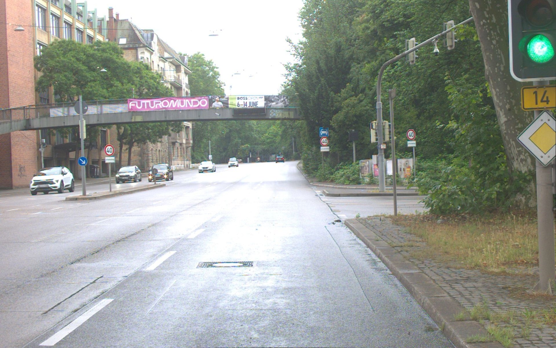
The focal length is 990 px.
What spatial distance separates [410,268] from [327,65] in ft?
174

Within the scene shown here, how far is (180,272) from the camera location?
13943mm

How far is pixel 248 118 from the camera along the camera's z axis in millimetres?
76527

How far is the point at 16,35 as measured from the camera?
7795 cm

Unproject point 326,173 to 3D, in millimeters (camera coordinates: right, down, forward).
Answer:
(3527, 239, 69425)

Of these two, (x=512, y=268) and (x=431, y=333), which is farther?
(x=512, y=268)

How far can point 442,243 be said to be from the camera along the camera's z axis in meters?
15.7

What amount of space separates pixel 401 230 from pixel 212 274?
6728 millimetres

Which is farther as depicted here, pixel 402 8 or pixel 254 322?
pixel 402 8

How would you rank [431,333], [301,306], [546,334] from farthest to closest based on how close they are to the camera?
[301,306] > [431,333] > [546,334]

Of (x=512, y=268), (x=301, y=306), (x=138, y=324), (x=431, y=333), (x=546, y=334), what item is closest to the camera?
(x=546, y=334)

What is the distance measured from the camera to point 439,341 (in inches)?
328

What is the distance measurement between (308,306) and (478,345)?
321 centimetres

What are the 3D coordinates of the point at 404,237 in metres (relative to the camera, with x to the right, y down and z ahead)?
(2.31, 1.19, 17.91)

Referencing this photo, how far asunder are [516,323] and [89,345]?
3602 millimetres

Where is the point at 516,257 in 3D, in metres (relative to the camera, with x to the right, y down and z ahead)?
(3.29, 1.17, 13.56)

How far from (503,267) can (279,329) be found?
12.7ft

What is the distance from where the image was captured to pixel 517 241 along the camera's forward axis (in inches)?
636

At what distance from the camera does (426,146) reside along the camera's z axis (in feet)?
191

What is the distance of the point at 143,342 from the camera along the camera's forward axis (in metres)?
8.41

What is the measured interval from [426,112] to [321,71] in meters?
7.66

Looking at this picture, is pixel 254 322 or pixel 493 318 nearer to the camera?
pixel 493 318

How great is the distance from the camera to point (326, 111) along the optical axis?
63569mm
